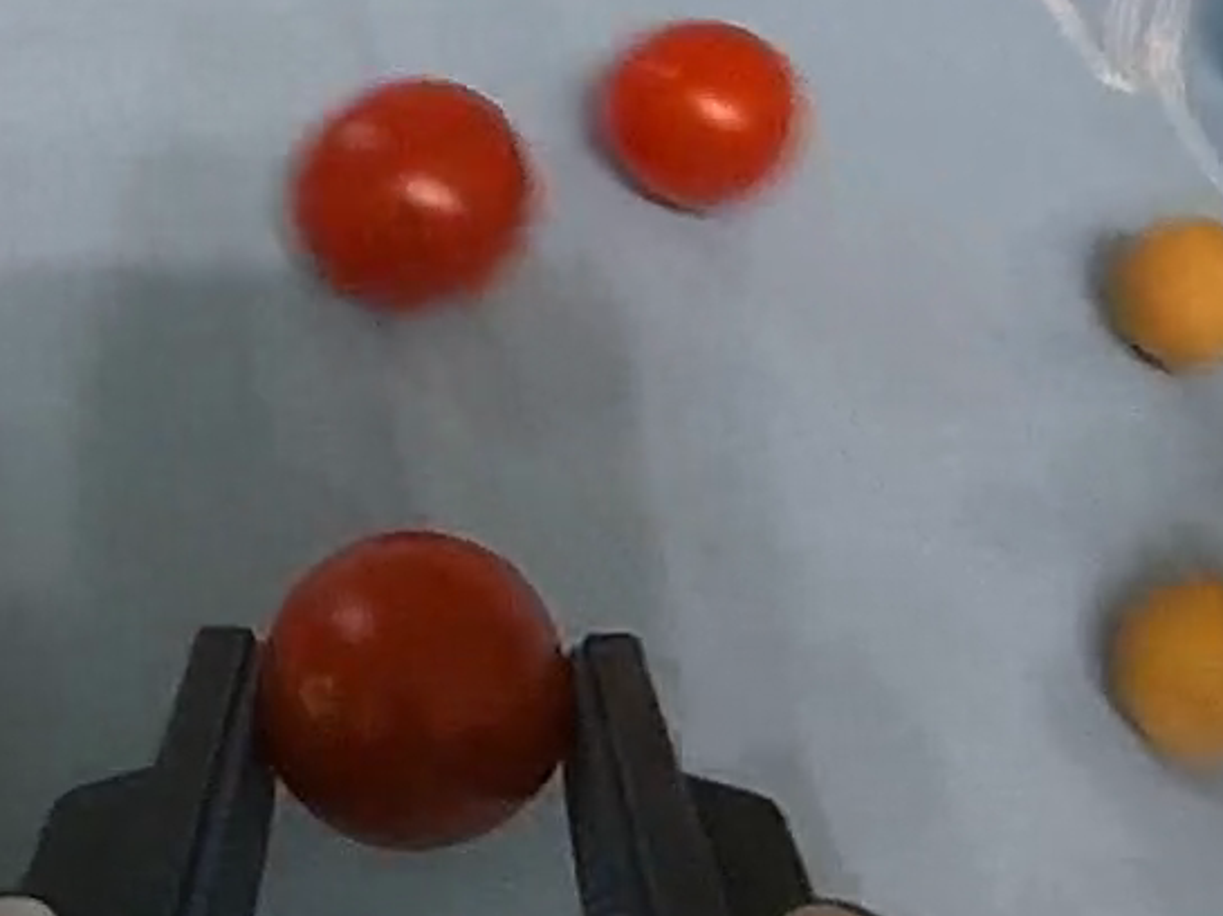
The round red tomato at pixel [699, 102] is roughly 3.0 cm across.
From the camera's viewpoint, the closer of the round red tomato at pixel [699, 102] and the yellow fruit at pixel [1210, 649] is the yellow fruit.
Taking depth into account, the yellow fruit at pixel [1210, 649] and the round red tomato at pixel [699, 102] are 10.5 cm apart.
